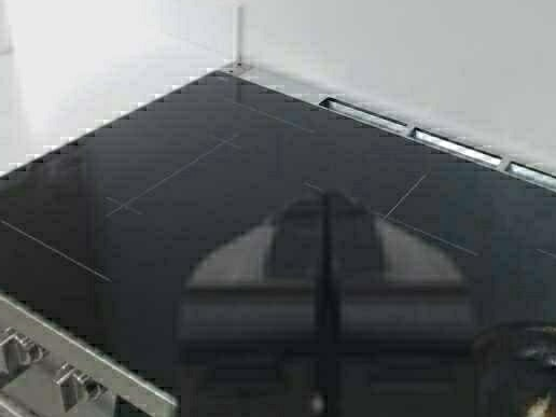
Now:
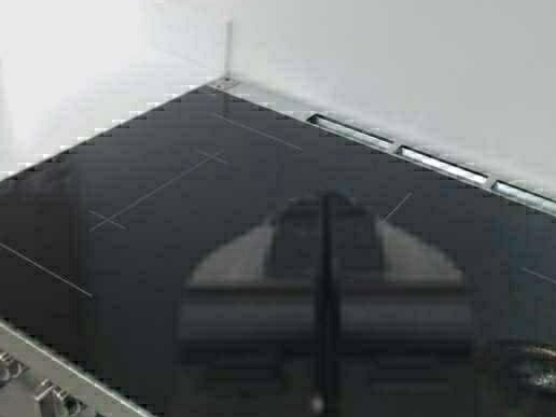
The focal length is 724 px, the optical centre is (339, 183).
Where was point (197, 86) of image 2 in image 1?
[213, 70]
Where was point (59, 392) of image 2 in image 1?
[80, 376]
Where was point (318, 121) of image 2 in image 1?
[330, 104]
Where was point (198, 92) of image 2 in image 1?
[215, 75]
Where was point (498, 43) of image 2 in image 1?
[513, 23]
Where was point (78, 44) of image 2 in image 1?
[91, 30]
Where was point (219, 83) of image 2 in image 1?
[231, 68]
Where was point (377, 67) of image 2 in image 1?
[391, 49]
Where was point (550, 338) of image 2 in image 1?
out of view
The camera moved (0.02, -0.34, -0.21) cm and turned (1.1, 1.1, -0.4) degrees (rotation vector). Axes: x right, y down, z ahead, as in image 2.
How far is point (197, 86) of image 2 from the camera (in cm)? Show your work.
Match in image 1: (213, 70)
Lens distortion: small
With the camera's turn undone = (213, 70) rotated by (-1.1, -1.1, 0.4) degrees = (200, 83)
Parallax in x = 200 − 197 = 3 px, too small to triangulate
Estimated depth ≈ 96.0 cm
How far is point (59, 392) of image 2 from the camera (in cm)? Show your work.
Match in image 1: (80, 376)
Lens distortion: small
With the camera's turn undone = (80, 376) rotated by (-1.1, -1.1, 0.4) degrees = (61, 391)
Parallax in x = 61 − 59 = 2 px, too small to triangulate
Estimated depth ≈ 61.3 cm
